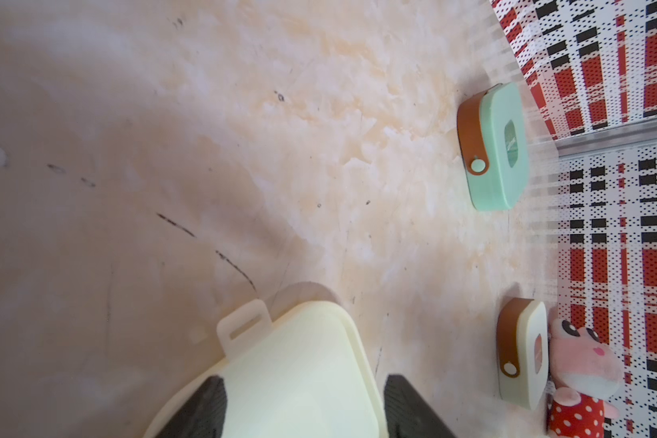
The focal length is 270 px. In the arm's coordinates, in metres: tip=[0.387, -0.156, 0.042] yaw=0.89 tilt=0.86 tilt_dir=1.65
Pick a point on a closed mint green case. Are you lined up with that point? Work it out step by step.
Closed mint green case: pixel (497, 146)
Going straight down, the gripper lands at: (263, 368)
Offset right in the picture ≈ 0.216 m
Offset up in the picture ≈ 0.137 m
Picture right, in the arm's axes = (cos(yaw), sin(yaw)) = (cos(0.89), sin(0.89)) = (0.629, 0.777)
Picture up, in the arm's axes = (-sin(yaw), cos(yaw)) = (-0.777, 0.629)
Move = offset right × picture right + offset up × picture up = 0.216 × (0.629, 0.777) + 0.137 × (-0.777, 0.629) = (0.029, 0.254) m
Goal = tip + move = (0.387, -0.156) + (0.029, 0.254) = (0.416, 0.098) m
Distance to move = √(0.029² + 0.254²) = 0.256 m
Lined up (within 0.02 m)? 0.256 ≥ 0.02, so no
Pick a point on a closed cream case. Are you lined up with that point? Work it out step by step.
Closed cream case: pixel (522, 354)
Going straight down, the gripper lands at: (263, 368)
Offset right in the picture ≈ 0.310 m
Offset up in the picture ≈ -0.051 m, ignoring height (the point only appears above the landing spot because of the viewpoint)
Picture right, in the arm's axes = (cos(yaw), sin(yaw)) = (cos(0.89), sin(0.89)) = (0.629, 0.777)
Picture up, in the arm's axes = (-sin(yaw), cos(yaw)) = (-0.777, 0.629)
Move = offset right × picture right + offset up × picture up = 0.310 × (0.629, 0.777) + (-0.051) × (-0.777, 0.629) = (0.235, 0.209) m
Goal = tip + move = (0.387, -0.156) + (0.235, 0.209) = (0.622, 0.053) m
Distance to move = √(0.235² + 0.209²) = 0.314 m
Lined up (within 0.02 m)? 0.314 ≥ 0.02, so no
